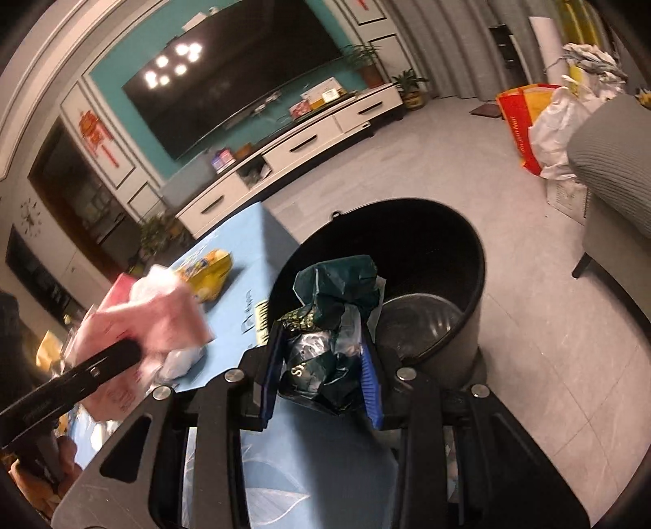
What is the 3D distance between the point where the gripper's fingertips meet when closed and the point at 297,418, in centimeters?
10.2

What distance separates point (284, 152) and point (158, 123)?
1.138 m

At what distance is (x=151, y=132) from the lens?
1.514 metres

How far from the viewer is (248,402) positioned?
67mm

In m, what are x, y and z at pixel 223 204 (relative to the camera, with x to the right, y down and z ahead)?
(-0.758, -0.463, 1.794)

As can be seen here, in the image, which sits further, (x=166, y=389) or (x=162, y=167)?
(x=162, y=167)

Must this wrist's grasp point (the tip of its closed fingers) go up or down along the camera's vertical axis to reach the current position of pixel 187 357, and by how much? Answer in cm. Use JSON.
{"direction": "down", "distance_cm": 7.2}

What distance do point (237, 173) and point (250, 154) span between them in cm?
17.4

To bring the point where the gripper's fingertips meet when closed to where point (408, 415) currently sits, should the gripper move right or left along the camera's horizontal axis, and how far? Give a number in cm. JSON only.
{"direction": "right", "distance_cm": 2.3}

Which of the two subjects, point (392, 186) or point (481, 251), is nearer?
point (481, 251)

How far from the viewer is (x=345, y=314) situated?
4.34 inches

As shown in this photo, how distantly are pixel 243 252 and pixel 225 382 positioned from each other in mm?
358

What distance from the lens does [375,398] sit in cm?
6.9

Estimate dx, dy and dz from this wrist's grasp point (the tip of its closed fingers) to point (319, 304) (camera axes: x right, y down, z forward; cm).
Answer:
(-0.2, -1.8, -1.8)

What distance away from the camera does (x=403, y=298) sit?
0.387m

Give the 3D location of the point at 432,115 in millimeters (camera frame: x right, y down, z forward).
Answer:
(866, -1173, 1585)

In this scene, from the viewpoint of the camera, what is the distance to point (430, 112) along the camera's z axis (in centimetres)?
164.9

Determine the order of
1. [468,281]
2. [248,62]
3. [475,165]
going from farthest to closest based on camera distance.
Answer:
[248,62] > [475,165] > [468,281]

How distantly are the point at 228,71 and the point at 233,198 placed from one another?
1.083 m

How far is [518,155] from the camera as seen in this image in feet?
2.662

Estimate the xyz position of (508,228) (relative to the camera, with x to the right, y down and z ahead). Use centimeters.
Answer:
(59.4, -11.4, 63.2)

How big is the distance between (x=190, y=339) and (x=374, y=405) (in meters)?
0.106

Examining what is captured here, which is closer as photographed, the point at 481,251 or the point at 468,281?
the point at 481,251

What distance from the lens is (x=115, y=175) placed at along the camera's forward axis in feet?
5.261

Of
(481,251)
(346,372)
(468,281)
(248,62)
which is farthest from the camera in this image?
(248,62)

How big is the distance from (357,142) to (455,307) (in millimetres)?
1825

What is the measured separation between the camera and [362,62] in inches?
63.02
